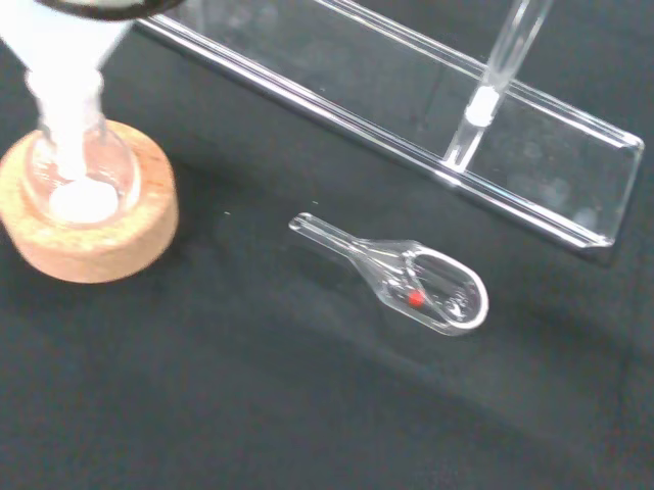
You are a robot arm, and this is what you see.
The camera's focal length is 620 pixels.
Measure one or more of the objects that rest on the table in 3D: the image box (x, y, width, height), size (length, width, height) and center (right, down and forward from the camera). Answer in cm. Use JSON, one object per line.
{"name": "clear glass flask", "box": [24, 69, 117, 158], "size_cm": [4.8, 3.1, 9.7], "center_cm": [-10.9, -3.4, 27.6]}
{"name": "clear glass flask", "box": [289, 212, 199, 124], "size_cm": [10.8, 2.8, 2.7], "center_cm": [3.0, 1.0, 31.6]}

